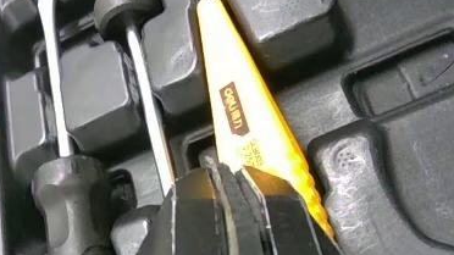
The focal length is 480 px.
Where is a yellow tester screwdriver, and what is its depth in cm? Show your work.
Pixel: (254, 137)
Endpoints: (213, 128), (271, 97)
Span in the image = sqrt((271 - 213)^2 + (128 - 97)^2) = 66 px
Real span: about 1.5 cm
Distance = focal length * real span / span in the image = 480 * 1.5 / 66 = 10.9 cm
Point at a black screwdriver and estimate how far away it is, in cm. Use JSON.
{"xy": [72, 183], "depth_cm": 11.9}
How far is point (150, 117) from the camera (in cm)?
12.4
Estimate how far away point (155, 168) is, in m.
0.13
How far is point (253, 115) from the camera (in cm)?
10.6
